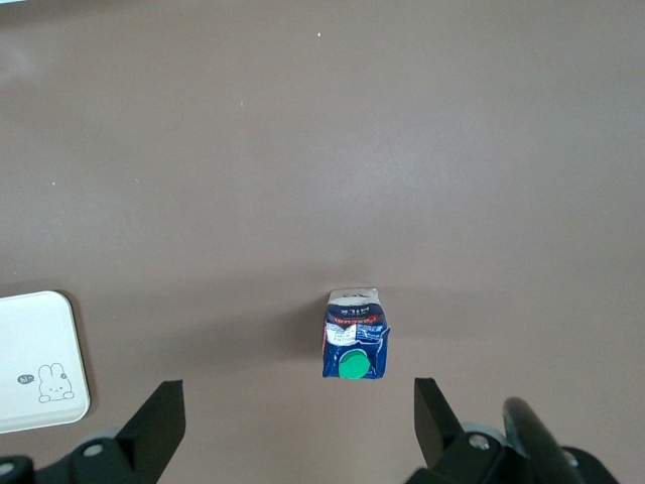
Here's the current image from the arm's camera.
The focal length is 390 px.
Give a pixel on the milk, and its distance along the optical axis in m. -> (355, 336), 0.425 m
